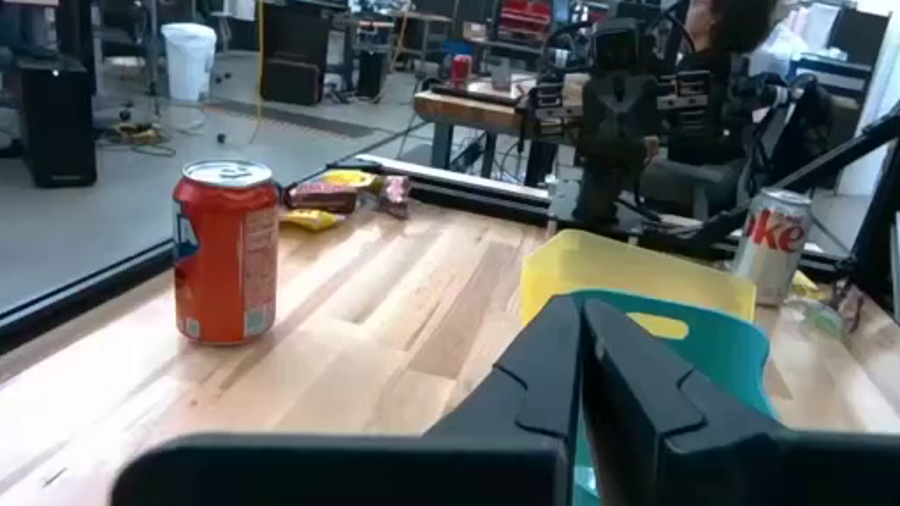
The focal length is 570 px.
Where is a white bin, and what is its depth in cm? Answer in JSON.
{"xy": [188, 37], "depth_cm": 461.6}
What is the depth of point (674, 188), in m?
2.24
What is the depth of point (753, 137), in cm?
213.1
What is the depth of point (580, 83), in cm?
59.1
